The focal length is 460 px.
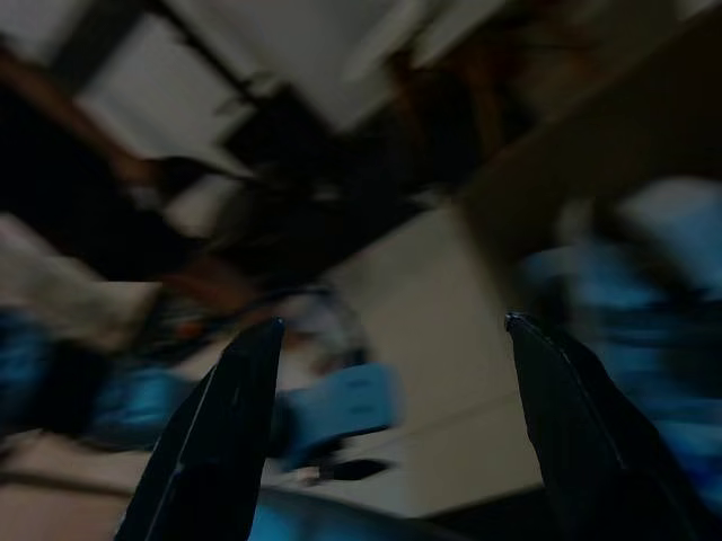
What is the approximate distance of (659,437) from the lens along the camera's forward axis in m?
0.068

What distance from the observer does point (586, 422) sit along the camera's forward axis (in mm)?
72

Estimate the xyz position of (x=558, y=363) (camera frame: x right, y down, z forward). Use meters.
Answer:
(0.036, 0.018, 0.082)

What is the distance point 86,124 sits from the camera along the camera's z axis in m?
0.997

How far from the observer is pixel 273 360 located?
9.9cm

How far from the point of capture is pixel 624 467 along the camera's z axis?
0.210 ft

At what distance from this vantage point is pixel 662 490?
0.061 metres

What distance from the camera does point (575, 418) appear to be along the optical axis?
0.248 feet

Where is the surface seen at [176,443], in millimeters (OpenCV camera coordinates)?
(-28, 27, 69)

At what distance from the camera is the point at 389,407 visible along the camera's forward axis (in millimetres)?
306

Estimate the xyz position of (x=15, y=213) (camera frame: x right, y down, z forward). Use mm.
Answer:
(-727, -109, 957)

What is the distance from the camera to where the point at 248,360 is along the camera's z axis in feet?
0.282
